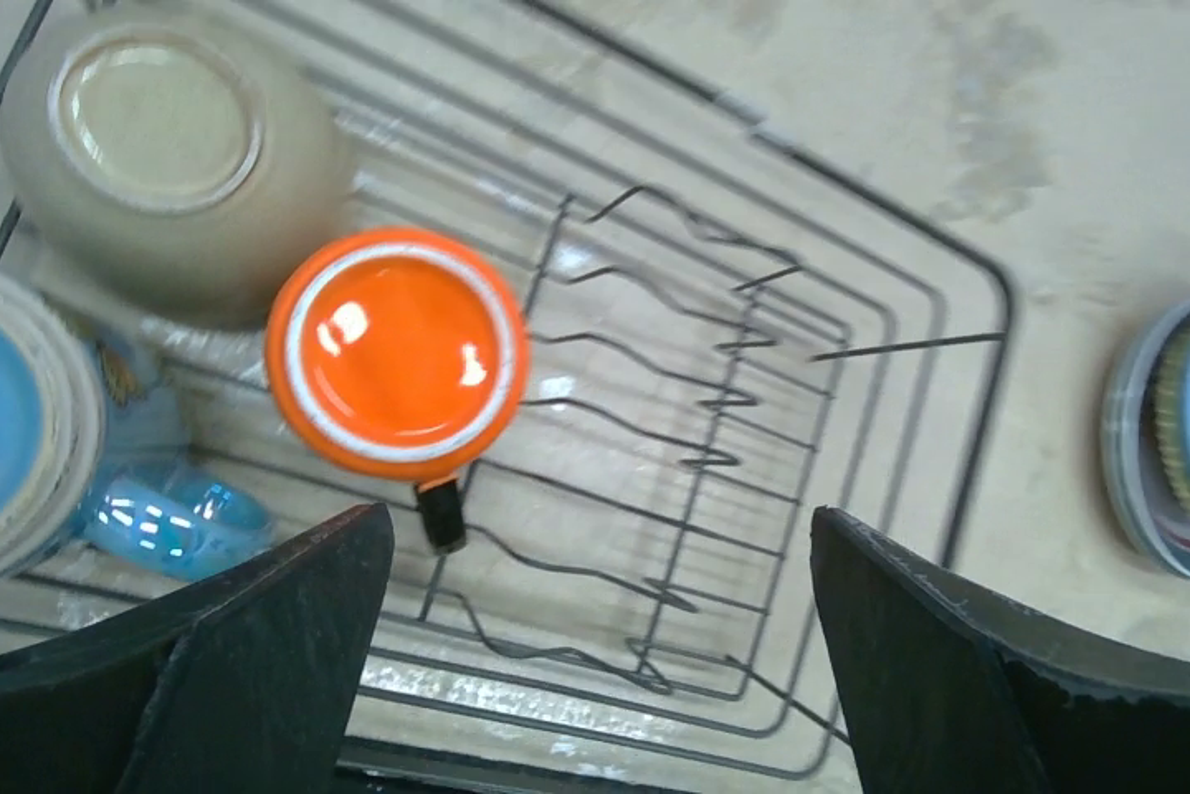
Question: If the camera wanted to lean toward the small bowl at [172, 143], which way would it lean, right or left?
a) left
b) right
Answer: a)

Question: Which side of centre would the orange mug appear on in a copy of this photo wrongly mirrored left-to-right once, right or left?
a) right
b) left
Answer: a)

